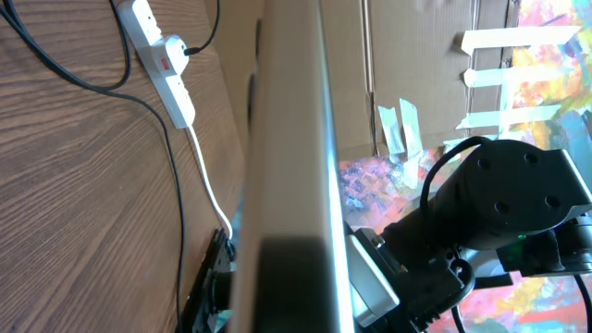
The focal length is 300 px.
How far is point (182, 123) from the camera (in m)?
0.529
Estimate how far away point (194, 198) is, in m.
0.566
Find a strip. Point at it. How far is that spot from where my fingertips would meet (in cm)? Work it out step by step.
Where the fingertips would meet: pixel (293, 273), depth: about 9.5 cm
Strip: pixel (539, 114), depth: about 99.1 cm
Ahead = object depth - fingertip depth = 99.1 - 9.5 = 89.6 cm
Right of the fingertips: about 81.0 cm
Down from the fingertips: about -21.0 cm
Distance = sqrt(ahead^2 + right^2 + down^2) = sqrt(89.6^2 + 81.0^2 + (-21.0)^2) = 122.6 cm
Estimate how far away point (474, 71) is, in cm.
92.2
